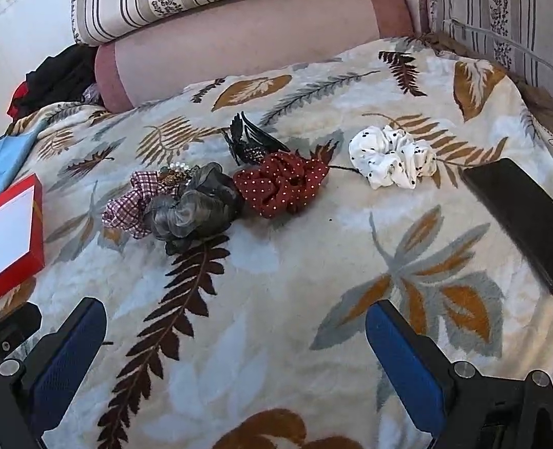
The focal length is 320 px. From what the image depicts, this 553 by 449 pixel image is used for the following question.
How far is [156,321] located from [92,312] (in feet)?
0.52

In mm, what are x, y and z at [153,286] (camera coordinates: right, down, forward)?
(-110, 57, 266)

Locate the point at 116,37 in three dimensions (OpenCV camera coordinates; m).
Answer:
(-0.379, -0.459, 0.596)

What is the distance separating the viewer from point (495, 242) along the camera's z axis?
0.712 feet

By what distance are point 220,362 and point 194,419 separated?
0.151 feet

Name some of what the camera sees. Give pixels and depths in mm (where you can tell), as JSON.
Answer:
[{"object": "white dotted scrunchie", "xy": [391, 159], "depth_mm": 258}, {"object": "black phone", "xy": [529, 226]}, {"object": "striped cushion", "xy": [550, 10]}]

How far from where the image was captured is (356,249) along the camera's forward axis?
25.3 cm

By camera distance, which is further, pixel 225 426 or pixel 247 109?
pixel 247 109

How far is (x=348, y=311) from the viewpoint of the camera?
8.53 inches

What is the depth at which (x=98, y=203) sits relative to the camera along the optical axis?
38.3cm

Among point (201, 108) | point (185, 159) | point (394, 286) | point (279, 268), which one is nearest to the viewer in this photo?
point (394, 286)

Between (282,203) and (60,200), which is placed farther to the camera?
(60,200)

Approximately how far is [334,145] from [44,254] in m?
0.39

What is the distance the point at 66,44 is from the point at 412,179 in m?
1.14

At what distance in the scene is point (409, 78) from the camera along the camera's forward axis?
1.473ft

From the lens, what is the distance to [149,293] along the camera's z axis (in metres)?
0.26

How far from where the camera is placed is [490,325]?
6.97 inches

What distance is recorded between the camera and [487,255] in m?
0.21
